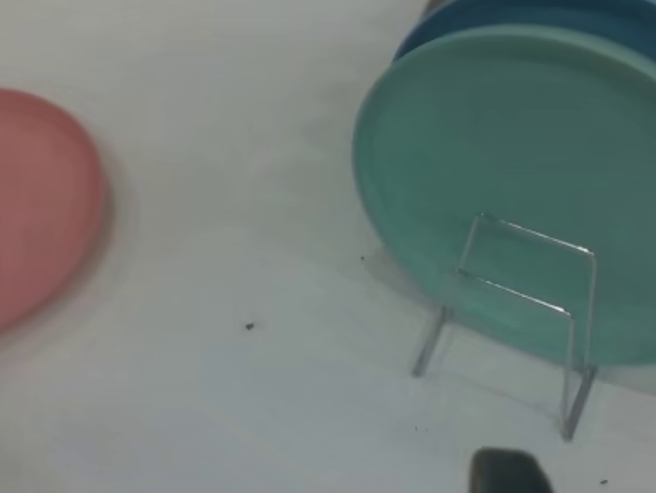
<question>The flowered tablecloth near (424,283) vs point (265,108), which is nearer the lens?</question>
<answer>No flowered tablecloth in this image.</answer>
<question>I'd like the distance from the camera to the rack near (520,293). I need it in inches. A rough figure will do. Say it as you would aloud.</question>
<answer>Twenty inches.</answer>
